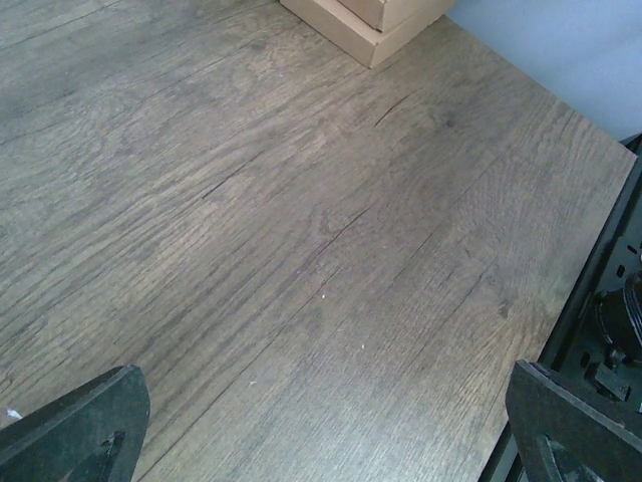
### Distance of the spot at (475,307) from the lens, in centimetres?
33.8 centimetres.

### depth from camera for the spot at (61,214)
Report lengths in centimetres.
29.5 centimetres.

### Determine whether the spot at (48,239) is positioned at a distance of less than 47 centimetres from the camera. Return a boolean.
True

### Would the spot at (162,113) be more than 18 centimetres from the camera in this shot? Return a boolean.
True

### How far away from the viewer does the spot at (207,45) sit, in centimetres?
40.3 centimetres.

